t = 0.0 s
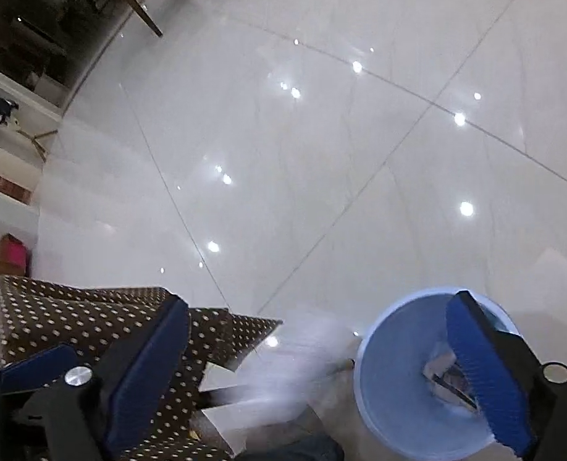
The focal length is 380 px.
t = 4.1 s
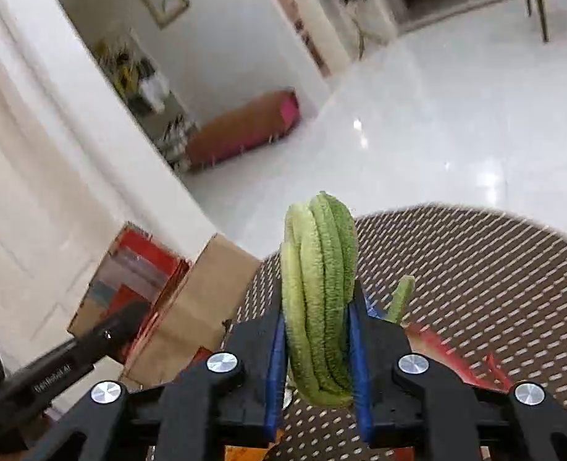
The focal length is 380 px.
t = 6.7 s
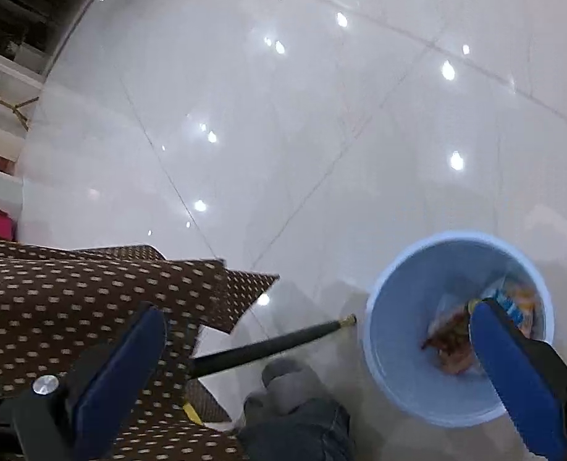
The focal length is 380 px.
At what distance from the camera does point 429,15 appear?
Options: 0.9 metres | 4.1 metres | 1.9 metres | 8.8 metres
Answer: 0.9 metres
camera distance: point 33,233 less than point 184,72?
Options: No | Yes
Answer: No
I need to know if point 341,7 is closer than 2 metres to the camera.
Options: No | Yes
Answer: Yes
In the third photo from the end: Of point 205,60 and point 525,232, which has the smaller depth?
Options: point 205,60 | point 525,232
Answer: point 525,232
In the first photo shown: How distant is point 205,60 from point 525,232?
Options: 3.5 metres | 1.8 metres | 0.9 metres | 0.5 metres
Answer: 1.8 metres
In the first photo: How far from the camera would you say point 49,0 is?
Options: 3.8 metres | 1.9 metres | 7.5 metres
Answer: 3.8 metres
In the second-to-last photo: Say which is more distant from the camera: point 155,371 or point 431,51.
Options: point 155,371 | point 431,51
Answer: point 431,51
